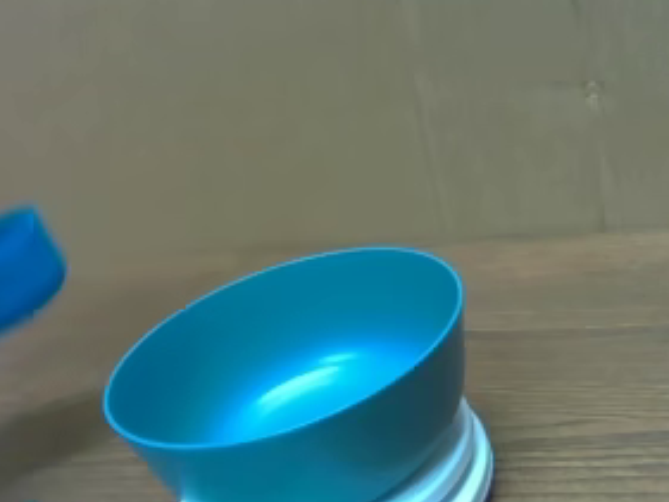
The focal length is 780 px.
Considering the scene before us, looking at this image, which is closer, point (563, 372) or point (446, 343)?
point (446, 343)

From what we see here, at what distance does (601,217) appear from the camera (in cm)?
61.3

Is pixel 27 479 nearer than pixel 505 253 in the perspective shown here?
Yes

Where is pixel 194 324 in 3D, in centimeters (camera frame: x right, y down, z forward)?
(-7.1, 3.9, 42.5)

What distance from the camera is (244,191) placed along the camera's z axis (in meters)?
0.784

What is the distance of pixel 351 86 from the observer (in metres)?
0.679

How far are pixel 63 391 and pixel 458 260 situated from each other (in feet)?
1.057

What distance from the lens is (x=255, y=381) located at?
0.436 m

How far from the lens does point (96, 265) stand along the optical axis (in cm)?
91.2

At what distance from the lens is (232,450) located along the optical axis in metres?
0.294

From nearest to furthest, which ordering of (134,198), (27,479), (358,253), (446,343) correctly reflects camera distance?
1. (446,343)
2. (358,253)
3. (27,479)
4. (134,198)

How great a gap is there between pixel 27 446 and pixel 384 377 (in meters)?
0.277

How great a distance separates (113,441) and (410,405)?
0.291 meters

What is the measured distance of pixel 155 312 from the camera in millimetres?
726

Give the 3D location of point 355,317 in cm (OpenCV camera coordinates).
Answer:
(1.4, 3.7, 43.4)

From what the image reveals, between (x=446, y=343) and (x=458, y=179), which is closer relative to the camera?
(x=446, y=343)

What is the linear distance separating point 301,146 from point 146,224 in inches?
8.82

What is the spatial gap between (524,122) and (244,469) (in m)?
0.411

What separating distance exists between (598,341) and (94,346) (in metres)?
0.431

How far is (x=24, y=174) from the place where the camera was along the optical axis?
36.27 inches

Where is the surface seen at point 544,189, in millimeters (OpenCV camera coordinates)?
(175, -52, 628)

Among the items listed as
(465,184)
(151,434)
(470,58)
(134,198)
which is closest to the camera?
(151,434)

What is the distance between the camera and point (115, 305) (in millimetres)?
770
